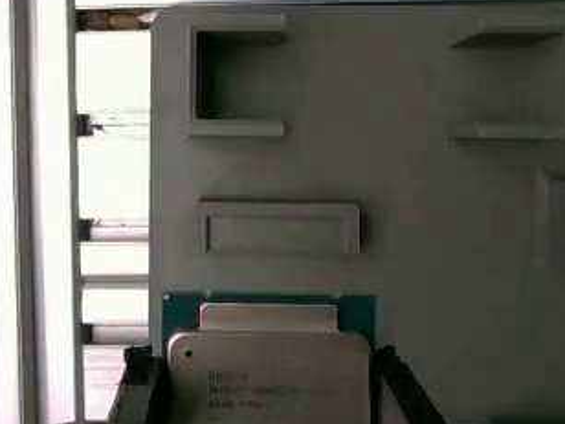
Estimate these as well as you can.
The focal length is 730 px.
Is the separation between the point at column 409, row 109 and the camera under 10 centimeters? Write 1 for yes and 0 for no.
0
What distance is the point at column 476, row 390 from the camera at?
It's about 28.0 centimeters away.
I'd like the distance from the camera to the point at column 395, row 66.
I'd say 26.4 centimeters.
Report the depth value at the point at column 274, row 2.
It's 26.7 centimeters away.
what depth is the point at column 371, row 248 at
The point at column 371, row 248 sits about 27.1 centimeters away.
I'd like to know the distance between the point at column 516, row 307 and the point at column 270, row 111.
approx 11.4 centimeters
